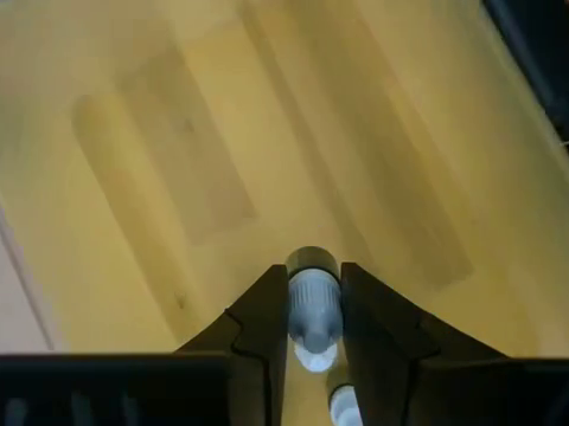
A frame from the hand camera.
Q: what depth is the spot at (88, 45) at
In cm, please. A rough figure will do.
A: Approx. 21 centimetres.
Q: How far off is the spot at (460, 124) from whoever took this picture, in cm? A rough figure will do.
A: Approx. 20 centimetres.
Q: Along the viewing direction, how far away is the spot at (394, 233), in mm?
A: Approx. 197 millimetres.
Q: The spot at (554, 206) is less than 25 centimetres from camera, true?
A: Yes.
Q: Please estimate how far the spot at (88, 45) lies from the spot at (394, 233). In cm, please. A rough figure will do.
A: Approx. 19 centimetres.
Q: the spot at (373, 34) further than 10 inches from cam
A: No.
